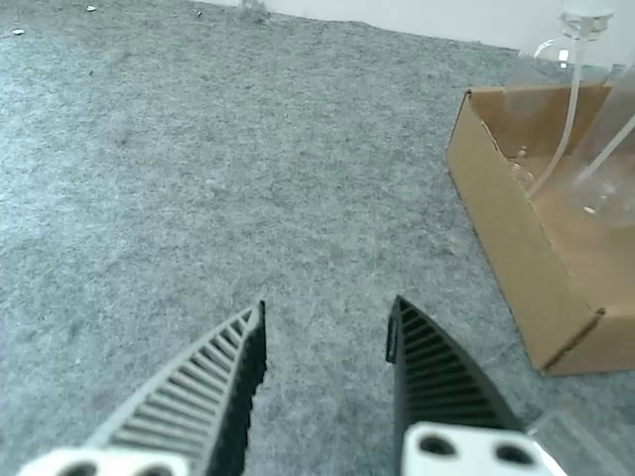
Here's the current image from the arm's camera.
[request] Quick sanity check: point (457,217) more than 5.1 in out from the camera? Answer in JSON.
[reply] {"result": true}
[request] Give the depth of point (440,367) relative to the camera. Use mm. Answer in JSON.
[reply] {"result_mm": 96}
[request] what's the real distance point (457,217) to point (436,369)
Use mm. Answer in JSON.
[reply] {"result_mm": 193}
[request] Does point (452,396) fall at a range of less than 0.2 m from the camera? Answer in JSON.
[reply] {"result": true}
